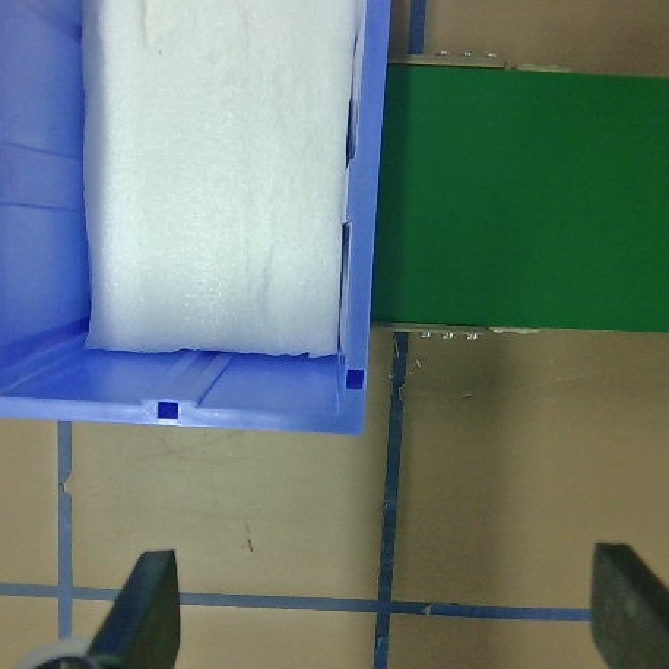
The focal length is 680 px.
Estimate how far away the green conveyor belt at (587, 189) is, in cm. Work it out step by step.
Actual size ≈ 14.6 cm
Edge pixels: (581, 327), (593, 76)
Apparent size = √((593 - 581)² + (327 - 76)²) = 251 px
Depth = focal length × actual size / apparent size = 680 × 14.6 / 251 = 39.6 cm
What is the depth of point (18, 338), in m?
0.369
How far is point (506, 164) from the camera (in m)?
0.395
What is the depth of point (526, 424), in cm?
49.1
